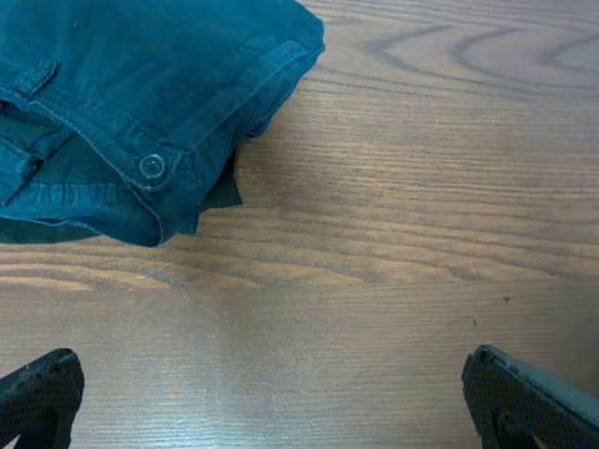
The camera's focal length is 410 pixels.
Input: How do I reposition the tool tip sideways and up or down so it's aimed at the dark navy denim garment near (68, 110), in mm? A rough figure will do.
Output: Left 123 mm, then up 28 mm.
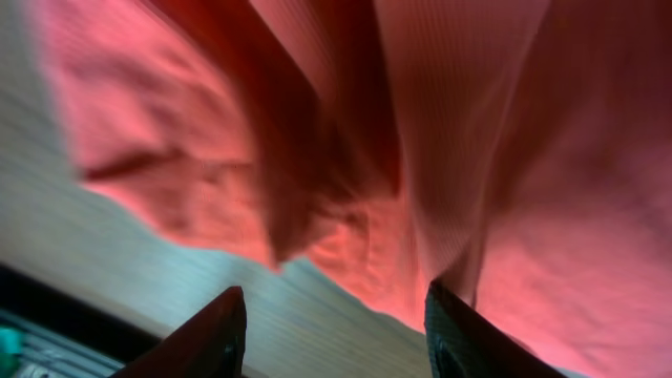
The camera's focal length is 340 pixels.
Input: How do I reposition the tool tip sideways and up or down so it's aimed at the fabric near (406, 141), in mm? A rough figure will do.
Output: Right 24 mm, then up 38 mm.
